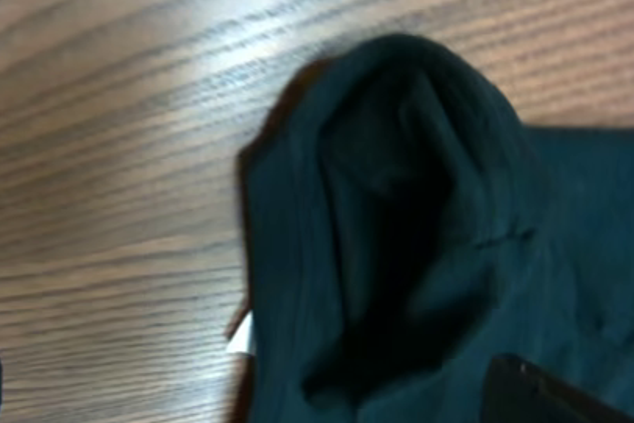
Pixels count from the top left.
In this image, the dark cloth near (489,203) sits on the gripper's right.
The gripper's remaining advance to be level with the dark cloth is 75 mm.
